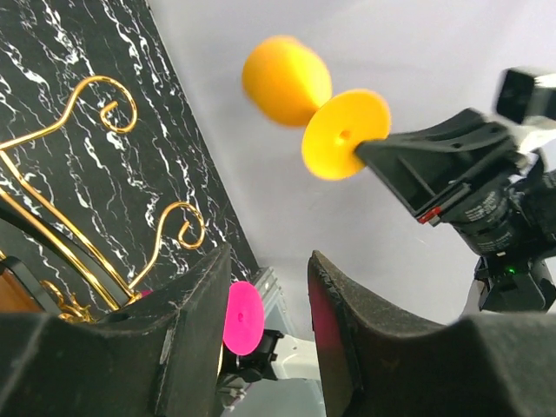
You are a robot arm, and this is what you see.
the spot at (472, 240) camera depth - 0.345 metres
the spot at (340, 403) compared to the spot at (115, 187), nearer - the spot at (340, 403)
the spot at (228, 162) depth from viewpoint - 0.837 metres
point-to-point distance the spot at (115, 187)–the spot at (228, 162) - 0.319 metres
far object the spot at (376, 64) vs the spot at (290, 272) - the spot at (290, 272)
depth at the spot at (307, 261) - 0.867 metres
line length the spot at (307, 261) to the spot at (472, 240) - 0.543 metres
